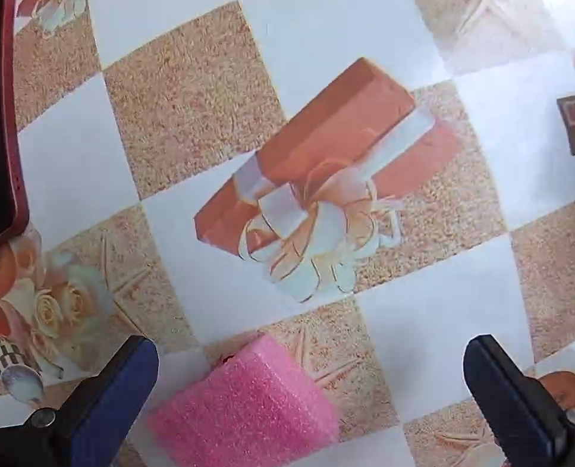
<question>What is the depth value of the spot at (427,201)?</question>
<answer>Somewhere near 12.7 centimetres.</answer>
<question>What depth would a depth sensor at the camera report for the spot at (260,74)?</question>
<answer>Estimated at 12.9 centimetres.</answer>
<question>What is the distance between the camera and the spot at (461,288)?</question>
<answer>Roughly 12.9 centimetres from the viewpoint.</answer>
